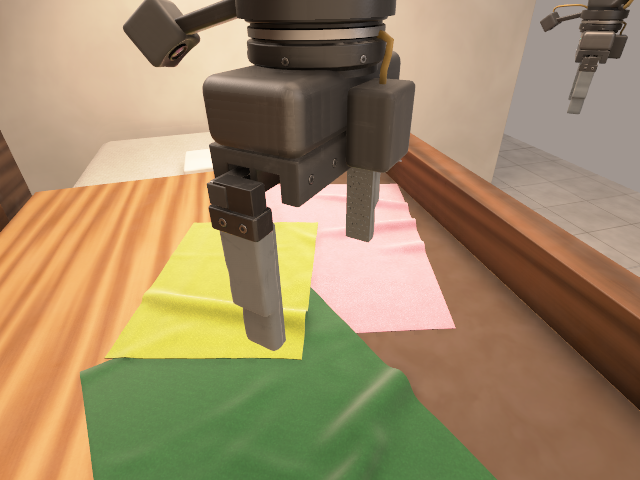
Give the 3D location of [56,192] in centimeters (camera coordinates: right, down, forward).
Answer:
(-59.9, -10.8, 85.0)

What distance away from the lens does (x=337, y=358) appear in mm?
437

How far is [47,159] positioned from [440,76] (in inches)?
74.26

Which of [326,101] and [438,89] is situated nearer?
[326,101]

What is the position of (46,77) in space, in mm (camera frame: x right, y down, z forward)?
(-1085, -645, 1483)

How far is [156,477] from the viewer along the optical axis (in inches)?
13.16

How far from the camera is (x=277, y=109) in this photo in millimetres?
135

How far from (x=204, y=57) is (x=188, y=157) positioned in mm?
616

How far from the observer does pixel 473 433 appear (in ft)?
1.182

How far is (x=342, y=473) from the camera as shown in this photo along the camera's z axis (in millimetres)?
323

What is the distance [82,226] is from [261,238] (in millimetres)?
709

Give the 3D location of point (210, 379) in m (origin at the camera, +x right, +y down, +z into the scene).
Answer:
(-0.123, 0.157, 0.420)

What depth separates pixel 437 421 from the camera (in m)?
0.369

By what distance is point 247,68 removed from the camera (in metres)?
0.159

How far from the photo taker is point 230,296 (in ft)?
1.756

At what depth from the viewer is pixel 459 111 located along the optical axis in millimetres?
2030

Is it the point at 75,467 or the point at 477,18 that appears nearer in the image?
the point at 75,467

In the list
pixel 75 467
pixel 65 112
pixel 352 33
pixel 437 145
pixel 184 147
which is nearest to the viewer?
pixel 352 33

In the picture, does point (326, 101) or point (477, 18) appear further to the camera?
point (477, 18)

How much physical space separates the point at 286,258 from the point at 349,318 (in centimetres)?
16.7

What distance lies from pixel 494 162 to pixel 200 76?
5.654 ft

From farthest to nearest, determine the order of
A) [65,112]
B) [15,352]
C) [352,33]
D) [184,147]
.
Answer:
[65,112] > [184,147] > [15,352] > [352,33]

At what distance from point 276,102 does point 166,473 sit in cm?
35.2
